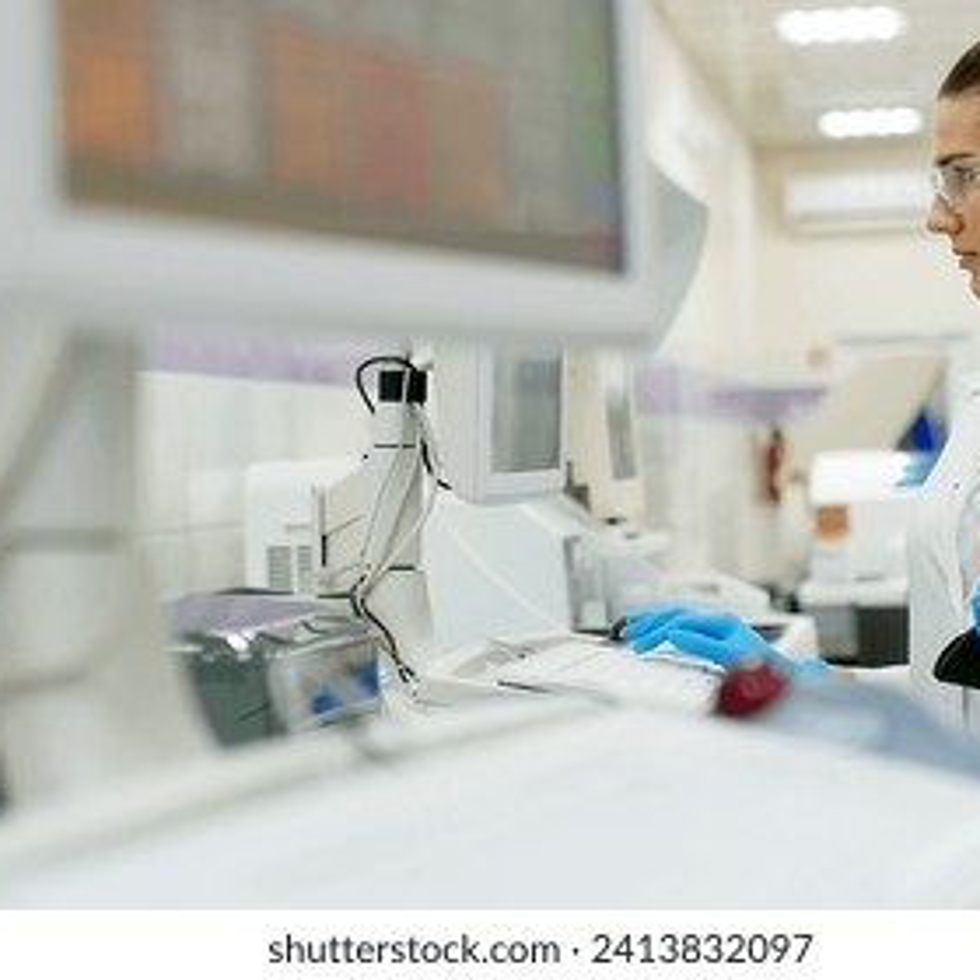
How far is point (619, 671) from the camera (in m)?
1.38
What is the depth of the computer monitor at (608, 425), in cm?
213.1
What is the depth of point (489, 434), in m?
1.51
